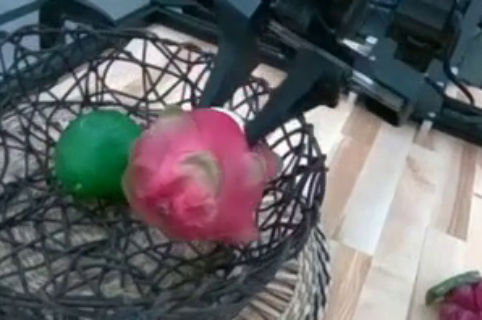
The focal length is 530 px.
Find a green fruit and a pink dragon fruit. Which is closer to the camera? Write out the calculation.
Green fruit: pixel (101, 134), depth ≈ 41.9 cm
Pink dragon fruit: pixel (198, 176), depth ≈ 29.8 cm
Comparison: 29.8 < 41.9
Answer: pink dragon fruit
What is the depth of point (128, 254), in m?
0.413
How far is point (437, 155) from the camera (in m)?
0.658
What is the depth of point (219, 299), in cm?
30.5
